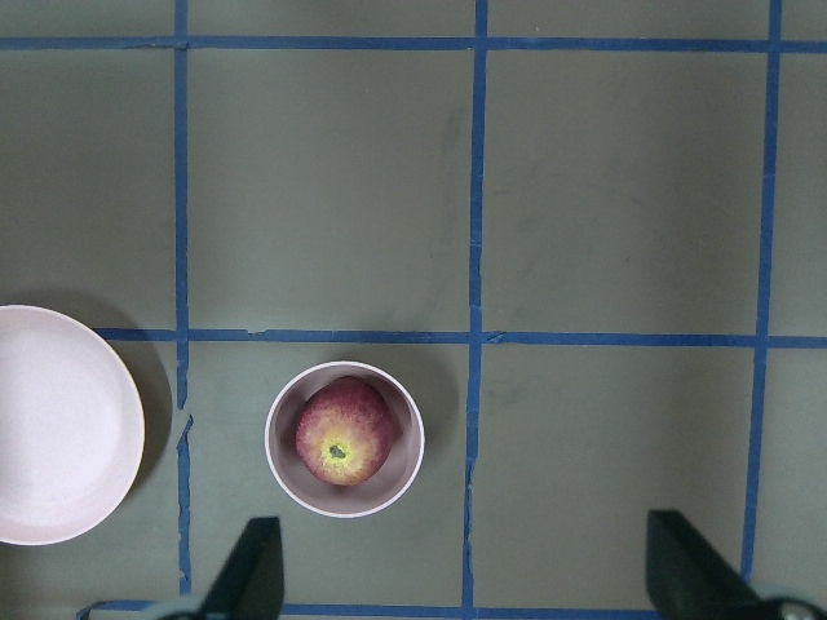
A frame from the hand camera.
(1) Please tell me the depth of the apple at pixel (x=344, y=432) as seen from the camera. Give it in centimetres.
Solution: roughly 43.3 cm
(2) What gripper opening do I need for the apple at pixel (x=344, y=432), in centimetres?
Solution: roughly 7.5 cm
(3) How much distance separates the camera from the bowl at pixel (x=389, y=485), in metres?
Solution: roughly 0.475 m
